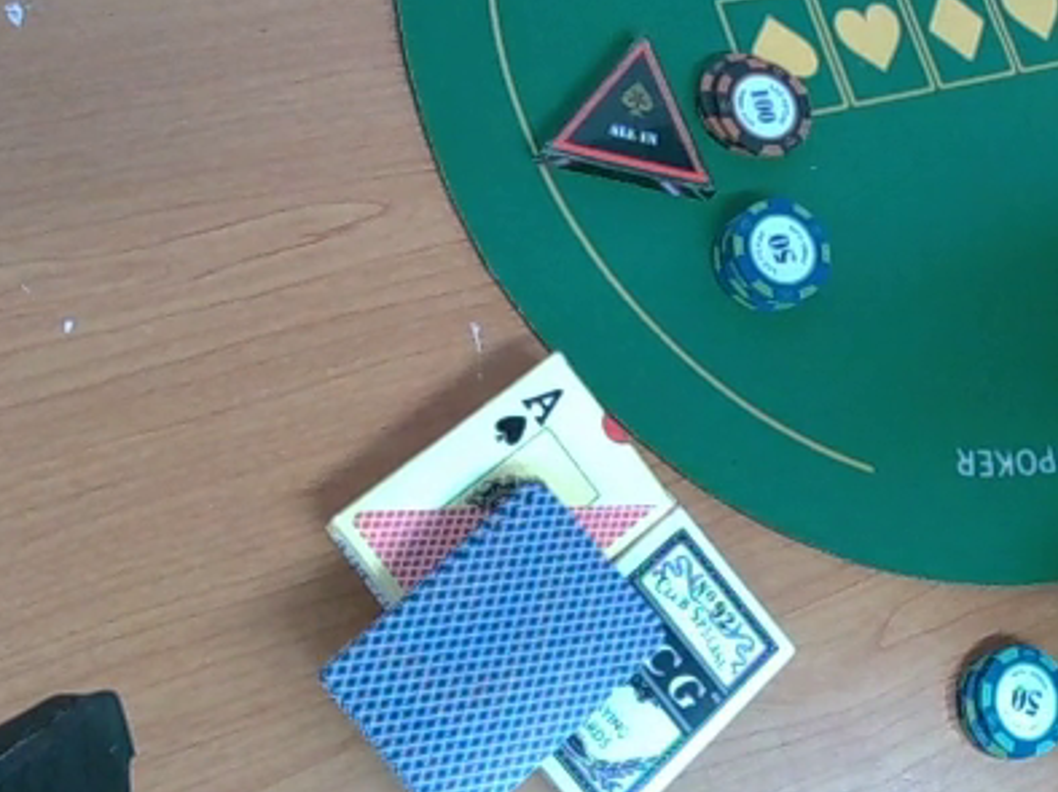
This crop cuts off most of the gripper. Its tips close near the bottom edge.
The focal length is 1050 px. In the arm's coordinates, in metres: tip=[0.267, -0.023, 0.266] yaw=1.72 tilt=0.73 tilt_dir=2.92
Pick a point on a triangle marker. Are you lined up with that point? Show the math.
Triangle marker: at (627, 116)
Where the gripper would land, going straight down: (381, 673)
Error right in the picture: about 0.081 m
Error up in the picture: about 0.197 m
Picture right, in the arm's axes = (cos(yaw), sin(yaw)) = (cos(1.72), sin(1.72)) = (-0.149, 0.989)
Picture up, in the arm's axes = (-sin(yaw), cos(yaw)) = (-0.989, -0.149)
Move = error right * picture right + error up * picture up = 0.081 * (-0.149, 0.989) + 0.197 * (-0.989, -0.149) = (-0.207, 0.051) m
Goal = tip + move = (0.267, -0.023) + (-0.207, 0.051) = (0.060, 0.028) m
Length of the move = sqrt((-0.207)^2 + 0.051^2) = 0.213 m
Lined up (within 0.02 m)? 0.213 >= 0.02, so no
